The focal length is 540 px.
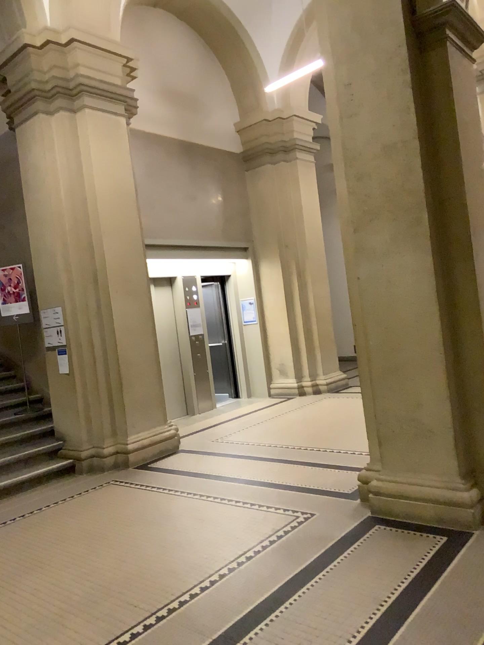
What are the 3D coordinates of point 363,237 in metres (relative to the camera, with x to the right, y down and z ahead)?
(0.83, -0.54, 3.65)

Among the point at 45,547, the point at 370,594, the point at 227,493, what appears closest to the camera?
the point at 370,594

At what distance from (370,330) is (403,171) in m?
1.07

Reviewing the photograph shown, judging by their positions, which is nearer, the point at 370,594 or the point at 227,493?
the point at 370,594

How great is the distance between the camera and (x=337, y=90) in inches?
146

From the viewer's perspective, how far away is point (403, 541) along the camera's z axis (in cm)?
319

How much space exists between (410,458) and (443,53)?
268cm

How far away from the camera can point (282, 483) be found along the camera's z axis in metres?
4.43

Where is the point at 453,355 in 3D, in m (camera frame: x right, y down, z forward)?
(1.37, 0.26, 3.43)

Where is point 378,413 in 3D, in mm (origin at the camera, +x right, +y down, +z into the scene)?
(956, 681, 3727)

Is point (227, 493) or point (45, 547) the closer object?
point (45, 547)

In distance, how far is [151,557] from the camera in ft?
11.0

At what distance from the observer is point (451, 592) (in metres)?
2.59

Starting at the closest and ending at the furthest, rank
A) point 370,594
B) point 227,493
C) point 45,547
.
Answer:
point 370,594, point 45,547, point 227,493

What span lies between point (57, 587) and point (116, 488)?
1.75 metres

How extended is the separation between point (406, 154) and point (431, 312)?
102 cm

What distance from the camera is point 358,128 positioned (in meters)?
3.60

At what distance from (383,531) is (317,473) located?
4.15 ft

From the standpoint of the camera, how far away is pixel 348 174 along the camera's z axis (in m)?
3.68

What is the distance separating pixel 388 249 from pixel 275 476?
2.25 meters

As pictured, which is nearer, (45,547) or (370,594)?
(370,594)

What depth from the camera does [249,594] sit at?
278 centimetres

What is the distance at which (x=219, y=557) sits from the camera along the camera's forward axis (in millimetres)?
3252
